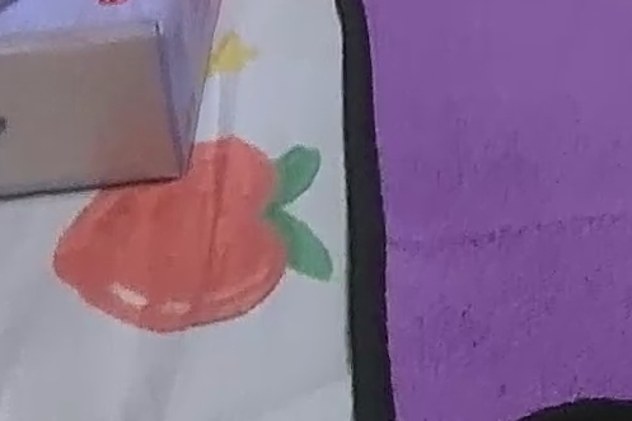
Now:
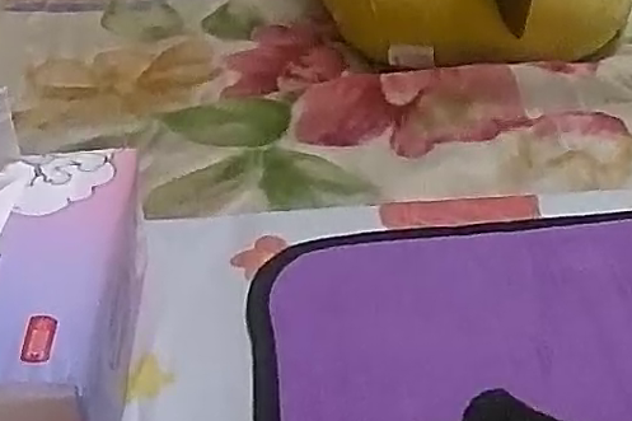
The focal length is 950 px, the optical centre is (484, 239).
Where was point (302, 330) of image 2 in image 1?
[394, 9]
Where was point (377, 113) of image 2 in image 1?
out of view
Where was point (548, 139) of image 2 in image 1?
out of view
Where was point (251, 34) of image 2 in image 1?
out of view
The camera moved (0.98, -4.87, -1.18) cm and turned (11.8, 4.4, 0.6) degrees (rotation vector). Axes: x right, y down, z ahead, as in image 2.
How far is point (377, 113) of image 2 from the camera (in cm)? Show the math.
In image 1: out of view, so can't triangulate
Estimated depth ~ 57.4 cm
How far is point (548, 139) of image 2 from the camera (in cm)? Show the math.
In image 1: out of view, so can't triangulate
Estimated depth ~ 56.0 cm
